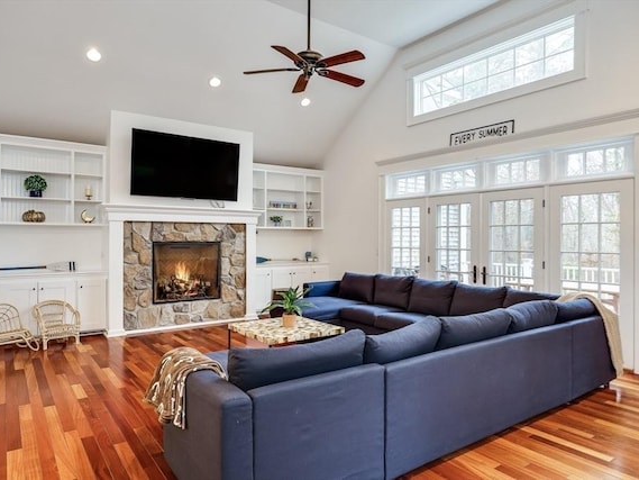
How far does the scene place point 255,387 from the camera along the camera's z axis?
81.4 inches

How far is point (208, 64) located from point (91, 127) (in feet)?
6.29

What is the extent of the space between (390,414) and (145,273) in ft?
15.8

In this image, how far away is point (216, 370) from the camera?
2309 mm

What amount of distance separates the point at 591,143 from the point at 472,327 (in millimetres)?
3199

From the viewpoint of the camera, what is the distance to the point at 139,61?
219 inches

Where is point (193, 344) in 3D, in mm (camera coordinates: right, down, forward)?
(-1630, 1353, 5559)

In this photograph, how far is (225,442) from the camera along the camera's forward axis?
185cm

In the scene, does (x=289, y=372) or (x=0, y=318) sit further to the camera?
(x=0, y=318)

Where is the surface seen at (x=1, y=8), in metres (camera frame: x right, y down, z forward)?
(-3.41, -2.48, 4.59)

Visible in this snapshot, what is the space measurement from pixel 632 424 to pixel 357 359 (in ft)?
7.88

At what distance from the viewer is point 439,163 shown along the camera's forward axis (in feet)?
20.8

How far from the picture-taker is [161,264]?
6.39 m

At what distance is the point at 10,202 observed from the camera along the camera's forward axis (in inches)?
233

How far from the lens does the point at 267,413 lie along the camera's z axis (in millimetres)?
1964

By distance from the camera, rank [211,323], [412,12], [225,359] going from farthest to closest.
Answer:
[211,323]
[412,12]
[225,359]

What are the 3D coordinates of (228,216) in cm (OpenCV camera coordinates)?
(-146, -38, 688)

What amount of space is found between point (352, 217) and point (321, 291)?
2.01 m

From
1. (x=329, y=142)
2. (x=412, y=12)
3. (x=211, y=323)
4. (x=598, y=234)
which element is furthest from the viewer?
(x=329, y=142)

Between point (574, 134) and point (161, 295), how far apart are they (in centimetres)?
581

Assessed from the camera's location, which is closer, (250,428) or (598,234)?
(250,428)

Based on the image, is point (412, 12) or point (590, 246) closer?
point (590, 246)

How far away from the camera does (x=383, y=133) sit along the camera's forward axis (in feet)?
23.9
